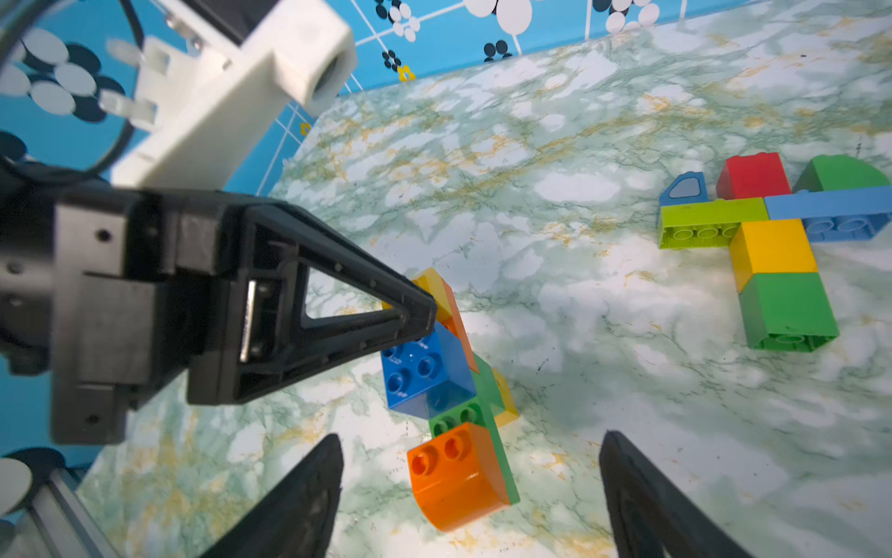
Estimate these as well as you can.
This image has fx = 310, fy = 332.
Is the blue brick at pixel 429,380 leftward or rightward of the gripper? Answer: left
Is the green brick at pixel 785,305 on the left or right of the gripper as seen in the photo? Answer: right
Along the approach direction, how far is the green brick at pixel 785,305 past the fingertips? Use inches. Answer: 4 inches
